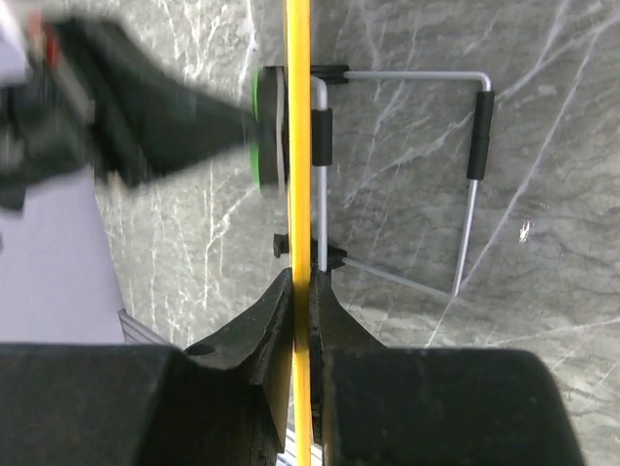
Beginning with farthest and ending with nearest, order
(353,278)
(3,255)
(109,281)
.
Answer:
(109,281) > (3,255) > (353,278)

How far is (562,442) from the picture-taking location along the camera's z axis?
30mm

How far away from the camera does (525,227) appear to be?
0.763ft

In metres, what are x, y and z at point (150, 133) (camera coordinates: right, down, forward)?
(-0.095, -0.059, 0.229)

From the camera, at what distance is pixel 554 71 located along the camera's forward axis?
0.199 meters

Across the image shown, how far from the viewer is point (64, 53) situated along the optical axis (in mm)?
196

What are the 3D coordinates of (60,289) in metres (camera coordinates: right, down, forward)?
(-0.461, 0.104, 0.711)

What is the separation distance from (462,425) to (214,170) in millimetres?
424

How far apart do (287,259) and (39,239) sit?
0.526 m

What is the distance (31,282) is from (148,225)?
276 mm

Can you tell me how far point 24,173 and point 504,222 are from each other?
0.295 metres

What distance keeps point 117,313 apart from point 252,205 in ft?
1.844

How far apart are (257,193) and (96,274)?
52.9cm

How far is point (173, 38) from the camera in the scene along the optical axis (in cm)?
40.4

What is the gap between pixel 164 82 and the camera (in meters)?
0.219

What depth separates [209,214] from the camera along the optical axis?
461 mm

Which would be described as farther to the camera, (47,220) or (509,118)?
(47,220)

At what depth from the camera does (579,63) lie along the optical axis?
0.191 meters

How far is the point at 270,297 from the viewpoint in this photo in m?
0.111

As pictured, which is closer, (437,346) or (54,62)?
(54,62)

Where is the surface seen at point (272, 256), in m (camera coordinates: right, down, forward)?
(-0.039, 0.024, 0.406)

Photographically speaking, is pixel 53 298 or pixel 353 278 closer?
pixel 353 278

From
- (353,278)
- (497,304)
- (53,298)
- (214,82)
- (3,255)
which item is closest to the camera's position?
(497,304)
